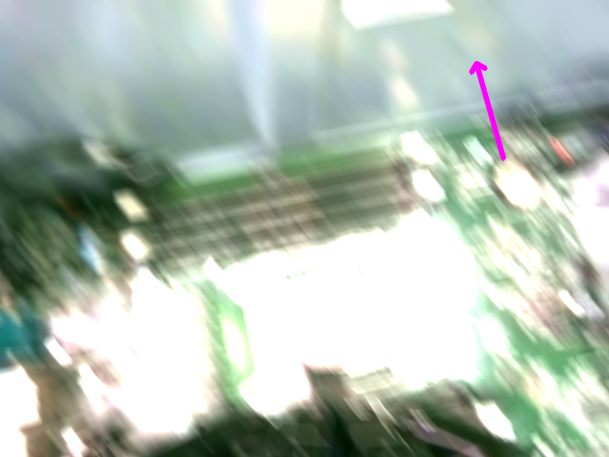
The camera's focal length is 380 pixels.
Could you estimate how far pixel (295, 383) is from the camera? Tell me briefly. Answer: Approximately 183 mm.
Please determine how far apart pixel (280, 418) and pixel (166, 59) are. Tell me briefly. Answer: The distance is about 109 mm.
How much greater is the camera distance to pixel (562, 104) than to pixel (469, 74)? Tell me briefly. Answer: 56 mm behind.
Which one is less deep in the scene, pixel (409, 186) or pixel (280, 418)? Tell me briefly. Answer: I'd say pixel (280, 418).
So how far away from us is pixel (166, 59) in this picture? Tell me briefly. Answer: It's roughly 111 mm from the lens.
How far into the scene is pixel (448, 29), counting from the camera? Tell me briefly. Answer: Approximately 124 mm.
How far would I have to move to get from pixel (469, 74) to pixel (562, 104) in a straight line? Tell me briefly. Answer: roughly 97 mm
